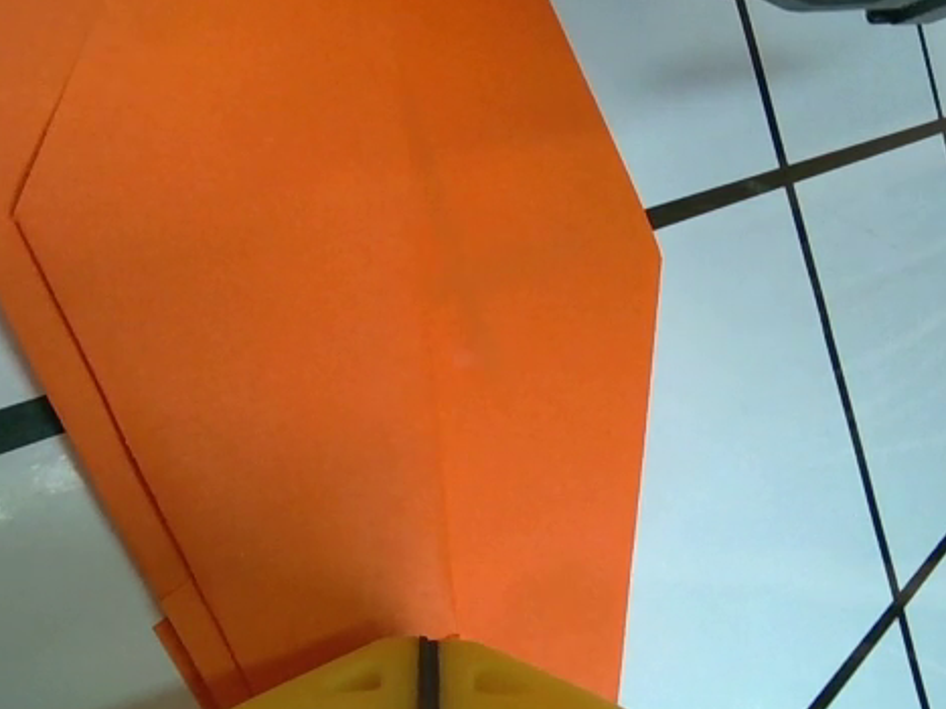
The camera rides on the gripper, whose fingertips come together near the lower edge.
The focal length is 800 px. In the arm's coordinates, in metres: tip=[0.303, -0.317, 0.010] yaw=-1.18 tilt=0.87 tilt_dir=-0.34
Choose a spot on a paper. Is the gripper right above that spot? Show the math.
Paper: pixel (381, 306)
Where the gripper would land: (398, 675)
Error right in the picture ≈ -0.003 m
Error up in the picture ≈ 0.046 m
Picture right, in the arm's axes = (cos(yaw), sin(yaw)) = (cos(-1.18), sin(-1.18)) = (0.381, -0.925)
Picture up, in the arm's axes = (-sin(yaw), cos(yaw)) = (0.925, 0.381)
Move = error right × picture right + error up × picture up = -0.003 × (0.381, -0.925) + 0.046 × (0.925, 0.381) = (0.041, 0.020) m
Goal = tip + move = (0.303, -0.317) + (0.041, 0.020) = (0.344, -0.297) m
Distance to move = √(0.041² + 0.020²) = 0.046 m
Lined up (within 0.02 m)? 0.046 ≥ 0.02, so no
